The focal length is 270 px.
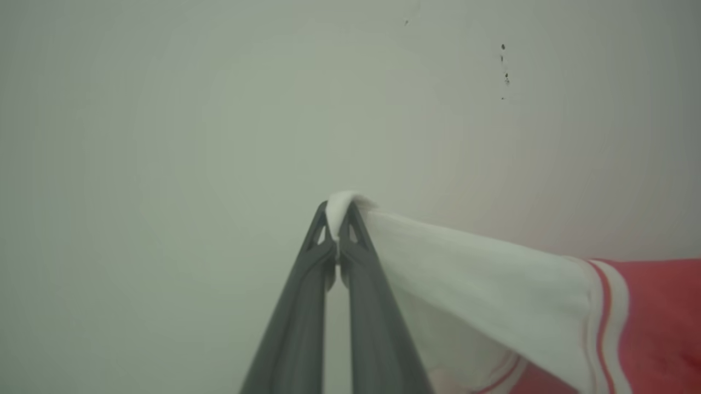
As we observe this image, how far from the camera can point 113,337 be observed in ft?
0.809

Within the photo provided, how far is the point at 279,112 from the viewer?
23.9 centimetres

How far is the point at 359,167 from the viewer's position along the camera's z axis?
0.803 feet

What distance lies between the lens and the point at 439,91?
0.244m

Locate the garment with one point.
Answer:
(481, 273)

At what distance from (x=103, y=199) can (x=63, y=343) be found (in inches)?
6.14

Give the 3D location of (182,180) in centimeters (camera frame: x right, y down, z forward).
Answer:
(-15.1, -0.7, 24.0)

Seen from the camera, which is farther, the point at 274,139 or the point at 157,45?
the point at 157,45

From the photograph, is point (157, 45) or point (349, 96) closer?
point (349, 96)

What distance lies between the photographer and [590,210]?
0.832 feet

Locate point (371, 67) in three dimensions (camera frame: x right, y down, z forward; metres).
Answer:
(0.020, -0.108, 0.239)

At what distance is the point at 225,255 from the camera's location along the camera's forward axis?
0.245m

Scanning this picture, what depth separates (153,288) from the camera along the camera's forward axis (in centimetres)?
24.4

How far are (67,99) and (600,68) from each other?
1.799 ft

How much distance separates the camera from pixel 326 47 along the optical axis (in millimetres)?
245

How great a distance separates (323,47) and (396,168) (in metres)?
0.129

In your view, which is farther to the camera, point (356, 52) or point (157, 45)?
point (157, 45)

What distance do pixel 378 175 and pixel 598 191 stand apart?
21.8cm
